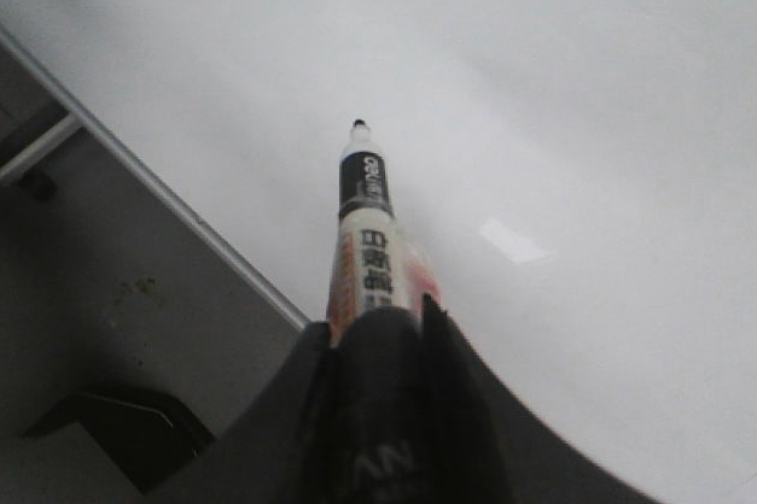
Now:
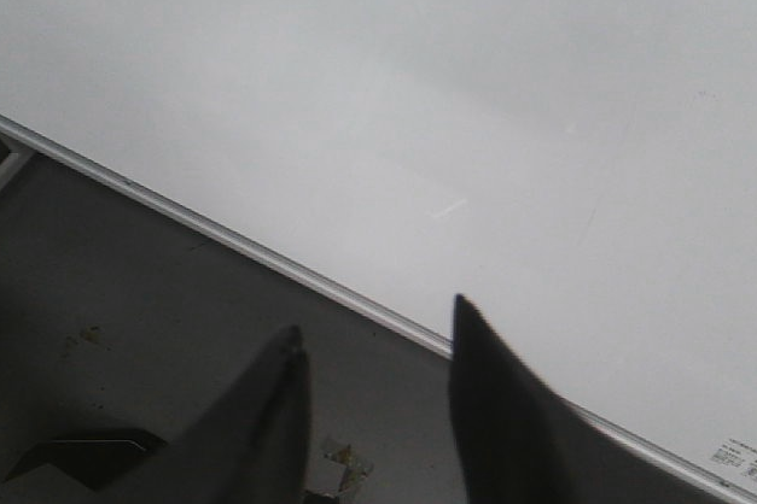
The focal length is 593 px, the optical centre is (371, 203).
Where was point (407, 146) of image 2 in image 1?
[532, 310]
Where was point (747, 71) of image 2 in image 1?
out of view
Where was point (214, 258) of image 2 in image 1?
hidden
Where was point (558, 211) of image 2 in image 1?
[711, 456]
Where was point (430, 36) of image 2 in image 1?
[604, 206]
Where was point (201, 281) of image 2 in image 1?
hidden
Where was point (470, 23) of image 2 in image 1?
[666, 212]
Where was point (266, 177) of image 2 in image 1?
hidden
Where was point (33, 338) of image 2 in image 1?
[92, 276]
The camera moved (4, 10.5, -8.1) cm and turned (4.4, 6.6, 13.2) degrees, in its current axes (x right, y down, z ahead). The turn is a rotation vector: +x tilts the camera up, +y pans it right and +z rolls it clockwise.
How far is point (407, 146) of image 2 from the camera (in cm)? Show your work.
Same point in image 1: (532, 310)
Lens distortion: small
With the camera's turn undone = (532, 310) rotated by (-4.4, -6.6, -13.2) degrees = (488, 322)
Shift in y = 322 - 146 = 176 px
Pixels from centre = 322 - 203 = 119 px
Depth = (focal length * move down - pixels from centre * move ahead) / shift = (593 * 10.5 - 119 * (-8.1)) / 176 = (6226.5 - (-963.9)) / 176 = 7190.4 / 176 = 40.9 cm
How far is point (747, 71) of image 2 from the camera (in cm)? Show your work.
Same point in image 1: out of view, so can't triangulate
Depth ~ 31.0 cm
